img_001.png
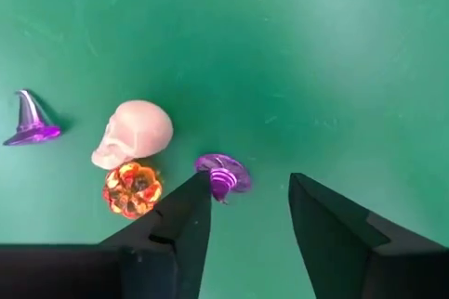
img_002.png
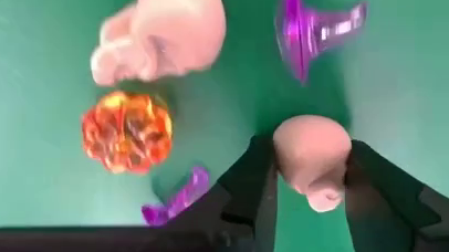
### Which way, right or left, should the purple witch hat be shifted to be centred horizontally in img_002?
Left

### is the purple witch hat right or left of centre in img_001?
Left

